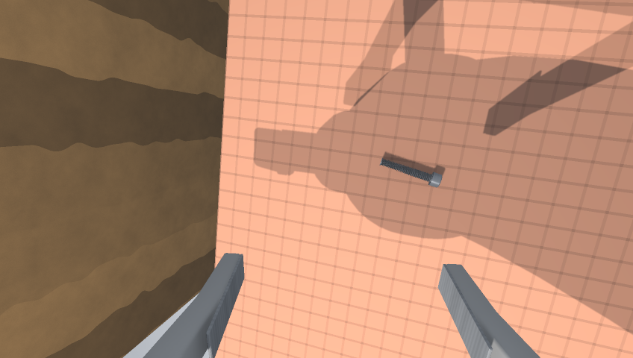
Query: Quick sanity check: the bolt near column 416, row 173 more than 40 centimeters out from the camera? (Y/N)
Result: N
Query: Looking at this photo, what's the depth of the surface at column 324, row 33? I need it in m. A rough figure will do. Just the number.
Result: 0.22
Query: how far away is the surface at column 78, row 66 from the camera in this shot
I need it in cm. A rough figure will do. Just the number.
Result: 40
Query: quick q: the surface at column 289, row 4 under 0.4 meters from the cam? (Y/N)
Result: Y
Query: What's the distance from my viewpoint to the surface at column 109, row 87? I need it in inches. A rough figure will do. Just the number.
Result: 18
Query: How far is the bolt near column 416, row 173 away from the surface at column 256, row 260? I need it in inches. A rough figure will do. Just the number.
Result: 6
